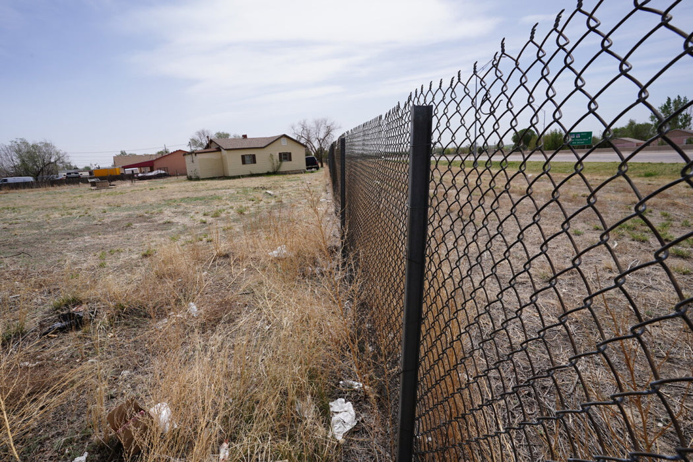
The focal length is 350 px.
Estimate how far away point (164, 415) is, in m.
2.19
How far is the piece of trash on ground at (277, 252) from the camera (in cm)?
523.0
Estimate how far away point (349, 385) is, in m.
2.71
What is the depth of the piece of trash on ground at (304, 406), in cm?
237.1
